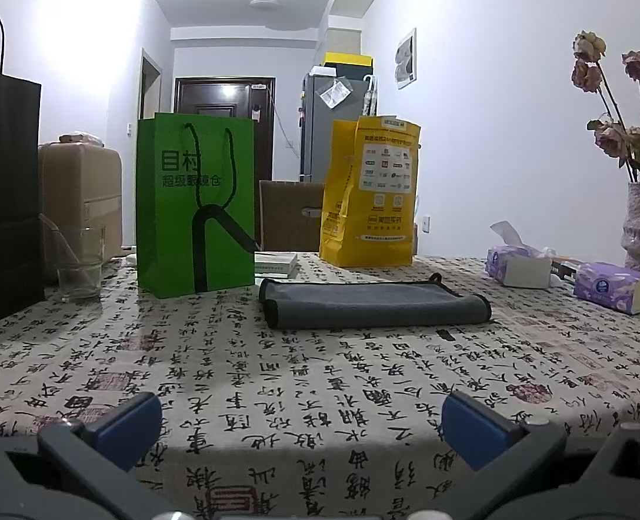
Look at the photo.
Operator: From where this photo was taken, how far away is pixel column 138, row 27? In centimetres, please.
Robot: Approximately 318.9 cm
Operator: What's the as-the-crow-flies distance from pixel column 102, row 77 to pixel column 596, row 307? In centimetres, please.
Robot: Approximately 317.3 cm
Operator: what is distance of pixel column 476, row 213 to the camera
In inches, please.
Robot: Approximately 70.4 in
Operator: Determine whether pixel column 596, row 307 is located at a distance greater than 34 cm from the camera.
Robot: Yes
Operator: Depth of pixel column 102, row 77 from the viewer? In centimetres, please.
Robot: Approximately 266.5 cm
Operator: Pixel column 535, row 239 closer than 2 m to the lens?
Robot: Yes
